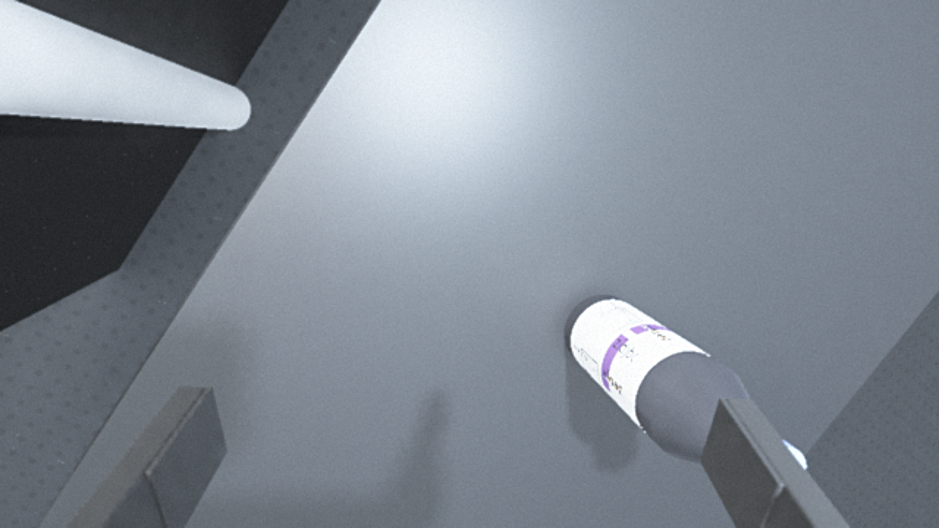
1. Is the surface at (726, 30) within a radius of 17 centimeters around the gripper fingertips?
Nope
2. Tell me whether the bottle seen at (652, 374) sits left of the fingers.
Nope
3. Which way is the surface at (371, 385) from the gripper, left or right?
Left
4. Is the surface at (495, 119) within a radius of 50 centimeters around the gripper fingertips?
Yep
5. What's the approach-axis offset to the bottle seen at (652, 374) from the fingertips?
14.5 centimeters
